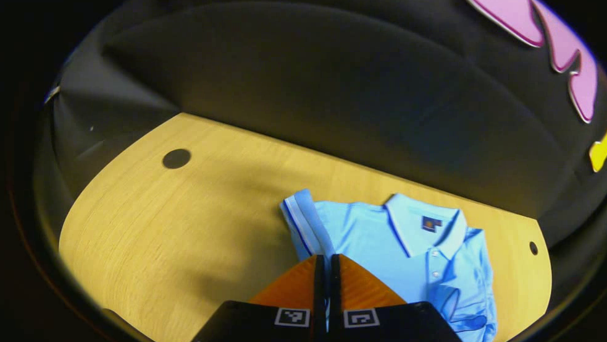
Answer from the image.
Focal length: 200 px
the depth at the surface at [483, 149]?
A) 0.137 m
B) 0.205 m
B
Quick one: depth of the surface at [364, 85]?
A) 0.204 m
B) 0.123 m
A
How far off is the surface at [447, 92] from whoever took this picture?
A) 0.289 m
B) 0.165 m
B
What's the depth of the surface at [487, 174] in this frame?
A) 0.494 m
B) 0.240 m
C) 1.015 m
B
